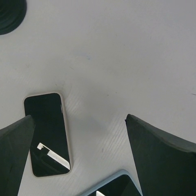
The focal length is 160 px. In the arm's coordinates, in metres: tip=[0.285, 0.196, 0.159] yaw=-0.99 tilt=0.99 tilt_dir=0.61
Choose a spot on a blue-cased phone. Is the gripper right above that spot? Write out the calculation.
Blue-cased phone: pixel (114, 189)
Going straight down, the gripper lands at: (84, 117)
Error right in the picture ≈ 0.052 m
Error up in the picture ≈ -0.124 m
Picture right, in the arm's axes = (cos(yaw), sin(yaw)) = (cos(-0.99), sin(-0.99)) = (0.549, -0.836)
Picture up, in the arm's axes = (-sin(yaw), cos(yaw)) = (0.836, 0.549)
Move = error right × picture right + error up × picture up = 0.052 × (0.549, -0.836) + (-0.124) × (0.836, 0.549) = (-0.075, -0.112) m
Target = tip + move = (0.285, 0.196) + (-0.075, -0.112) = (0.210, 0.084) m
Distance to move = √((-0.075)² + (-0.112)²) = 0.135 m
Lined up (within 0.02 m)? 0.135 ≥ 0.02, so no
